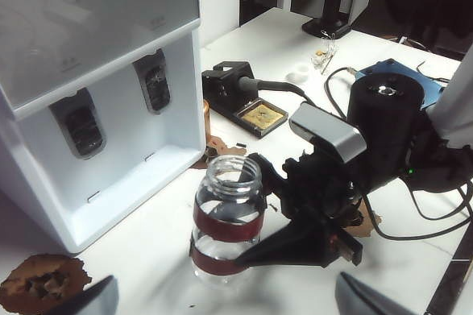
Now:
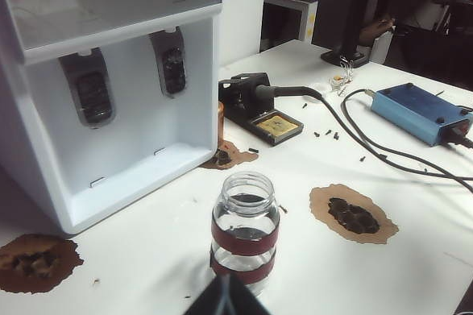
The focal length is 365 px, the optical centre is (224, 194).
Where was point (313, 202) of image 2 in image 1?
hidden
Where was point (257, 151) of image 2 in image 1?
[245, 146]
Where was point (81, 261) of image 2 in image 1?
[90, 278]
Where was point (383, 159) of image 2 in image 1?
hidden
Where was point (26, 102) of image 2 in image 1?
[20, 150]
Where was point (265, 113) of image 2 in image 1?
[250, 103]
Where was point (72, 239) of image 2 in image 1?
[77, 257]
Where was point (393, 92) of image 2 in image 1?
[374, 71]
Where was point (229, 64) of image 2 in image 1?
[209, 43]
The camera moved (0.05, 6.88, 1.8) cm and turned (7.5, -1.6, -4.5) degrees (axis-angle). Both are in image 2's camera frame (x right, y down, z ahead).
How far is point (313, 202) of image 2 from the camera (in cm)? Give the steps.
In image 1: hidden, so can't triangulate
Estimated depth ≈ 47.3 cm
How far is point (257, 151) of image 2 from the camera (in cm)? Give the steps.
In image 1: (245, 146)
Lens distortion: small
With the camera's turn undone = (245, 146) rotated by (-7.5, 1.6, 4.5) degrees = (257, 196)
Disparity in y = 196 - 151 = 45 px
Pixels from centre = 196 - 194 = 2 px
Depth = (focal length · move down - pixels from centre · move ahead) / disparity = (365 · 6.88 - 2 · 1.8) / 45 = (2511.2 - 3.6) / 45 = 2507.6 / 45 = 55.7 cm
